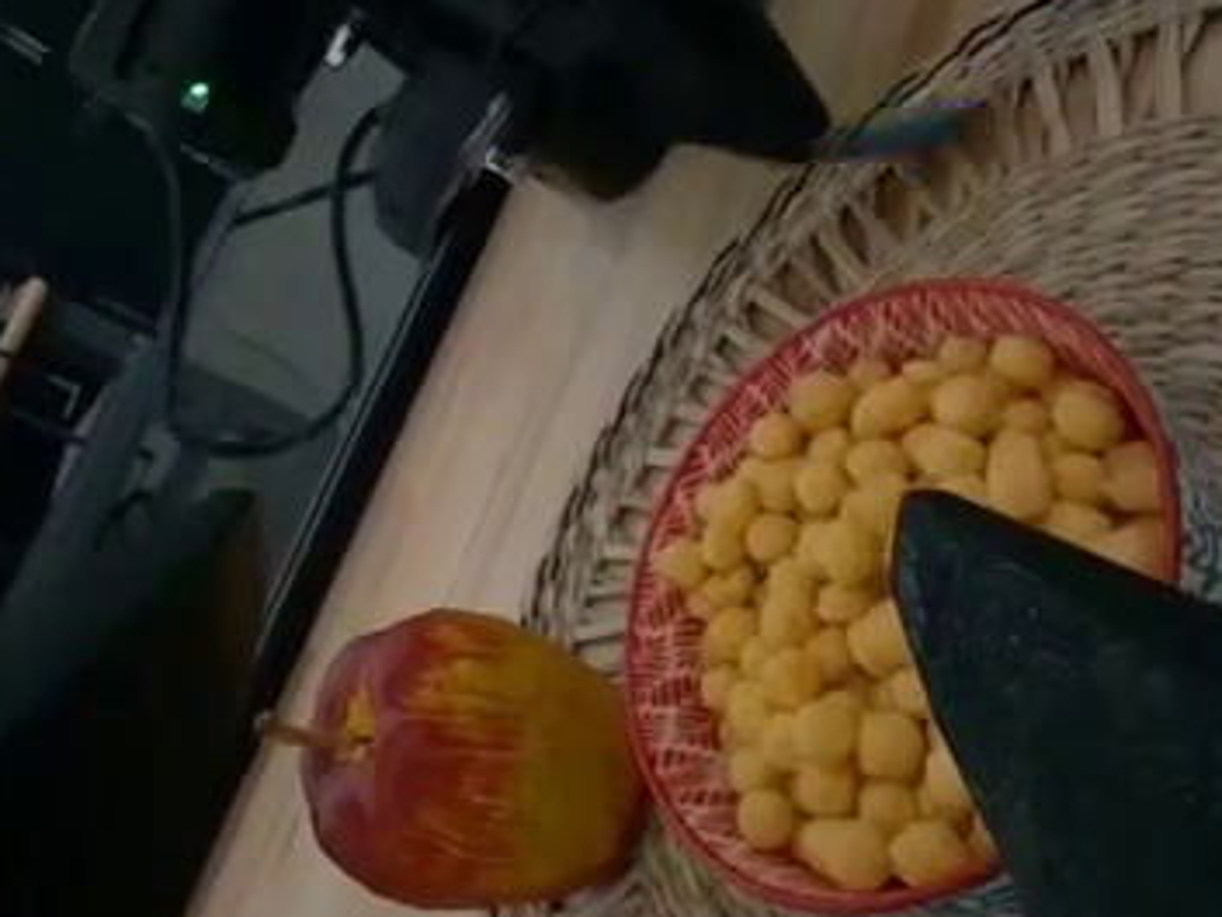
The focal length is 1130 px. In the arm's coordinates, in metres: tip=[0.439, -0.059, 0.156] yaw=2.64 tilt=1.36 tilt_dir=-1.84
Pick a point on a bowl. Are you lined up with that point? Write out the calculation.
Bowl: pixel (890, 324)
Spot straight below the gripper: below the picture
Gap right in the picture ≈ 0.006 m
Gap up in the picture ≈ 0.115 m
Picture right, in the arm's axes = (cos(yaw), sin(yaw)) = (cos(2.64), sin(2.64)) = (-0.877, 0.481)
Picture up, in the arm's axes = (-sin(yaw), cos(yaw)) = (-0.481, -0.877)
Move = gap right × picture right + gap up × picture up = 0.006 × (-0.877, 0.481) + 0.115 × (-0.481, -0.877) = (-0.061, -0.098) m
Target = tip + move = (0.439, -0.059) + (-0.061, -0.098) = (0.378, -0.157) m
Distance to move = √((-0.061)² + (-0.098)²) = 0.115 m
Lined up (within 0.02 m)? 0.115 ≥ 0.02, so no
